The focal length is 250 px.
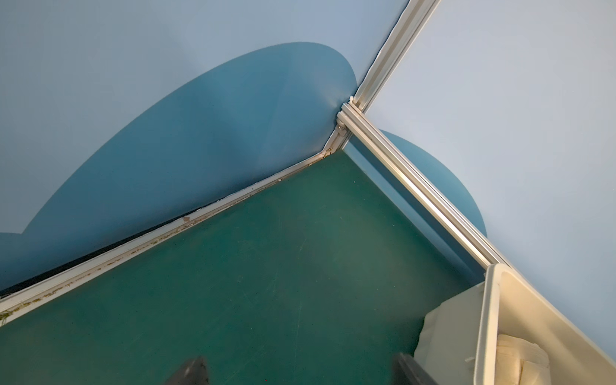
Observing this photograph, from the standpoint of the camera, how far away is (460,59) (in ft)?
1.38

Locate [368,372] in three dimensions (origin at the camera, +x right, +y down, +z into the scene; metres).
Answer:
(0.079, 0.223, 0.315)

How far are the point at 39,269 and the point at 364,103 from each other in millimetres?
538

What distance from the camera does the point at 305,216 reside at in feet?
1.37

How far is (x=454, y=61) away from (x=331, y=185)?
0.27 m

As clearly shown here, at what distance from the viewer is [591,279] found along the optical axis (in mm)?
403

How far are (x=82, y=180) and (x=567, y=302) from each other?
2.332ft

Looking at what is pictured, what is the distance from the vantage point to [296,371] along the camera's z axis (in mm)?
280

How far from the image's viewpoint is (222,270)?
1.020 feet

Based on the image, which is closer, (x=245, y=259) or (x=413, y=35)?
(x=245, y=259)

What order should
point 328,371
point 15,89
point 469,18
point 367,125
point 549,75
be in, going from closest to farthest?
point 15,89 → point 328,371 → point 549,75 → point 469,18 → point 367,125

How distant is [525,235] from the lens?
44.0cm

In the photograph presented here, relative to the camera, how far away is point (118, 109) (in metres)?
0.21

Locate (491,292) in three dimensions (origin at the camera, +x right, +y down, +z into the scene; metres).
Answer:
(0.213, 0.110, 0.291)

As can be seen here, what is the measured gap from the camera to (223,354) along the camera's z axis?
0.850 feet

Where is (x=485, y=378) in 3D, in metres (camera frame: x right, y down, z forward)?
(0.162, 0.158, 0.221)

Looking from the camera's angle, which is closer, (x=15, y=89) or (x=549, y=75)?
(x=15, y=89)

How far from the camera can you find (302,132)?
18.65 inches

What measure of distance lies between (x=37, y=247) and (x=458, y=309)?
1.627 ft

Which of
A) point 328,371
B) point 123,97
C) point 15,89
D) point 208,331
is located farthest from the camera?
point 328,371

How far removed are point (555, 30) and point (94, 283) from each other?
61.7 cm

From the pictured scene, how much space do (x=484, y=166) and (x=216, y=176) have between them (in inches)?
17.53

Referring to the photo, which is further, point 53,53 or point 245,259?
point 245,259
